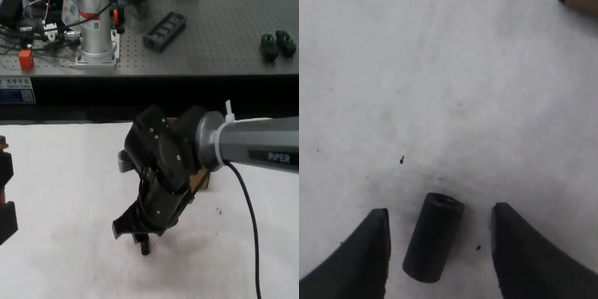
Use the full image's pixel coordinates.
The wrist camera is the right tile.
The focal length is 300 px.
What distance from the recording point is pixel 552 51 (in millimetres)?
137

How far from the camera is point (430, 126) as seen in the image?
0.14 meters

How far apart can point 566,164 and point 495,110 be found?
0.04m

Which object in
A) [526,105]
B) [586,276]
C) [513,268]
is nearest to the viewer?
[586,276]

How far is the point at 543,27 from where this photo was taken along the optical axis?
0.14m

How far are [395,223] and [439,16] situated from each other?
3.88 inches

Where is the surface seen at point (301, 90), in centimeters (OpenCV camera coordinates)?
(-7.1, -2.8, 14.4)

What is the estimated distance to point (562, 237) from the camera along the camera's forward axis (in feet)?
0.47

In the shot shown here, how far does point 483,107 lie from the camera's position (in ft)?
0.46

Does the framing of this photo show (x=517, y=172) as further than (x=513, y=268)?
Yes

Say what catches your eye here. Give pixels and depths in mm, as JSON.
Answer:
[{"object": "sleeve", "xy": [433, 246], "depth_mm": 130}]

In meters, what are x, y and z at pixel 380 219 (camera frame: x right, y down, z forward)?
(-0.024, 0.024, 0.107)

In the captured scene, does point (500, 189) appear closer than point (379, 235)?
No

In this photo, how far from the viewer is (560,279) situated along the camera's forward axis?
0.239 ft

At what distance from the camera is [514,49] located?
0.451 feet

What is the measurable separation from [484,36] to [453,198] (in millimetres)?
76

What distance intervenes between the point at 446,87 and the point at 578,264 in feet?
0.29

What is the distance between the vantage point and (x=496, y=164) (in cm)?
14.1
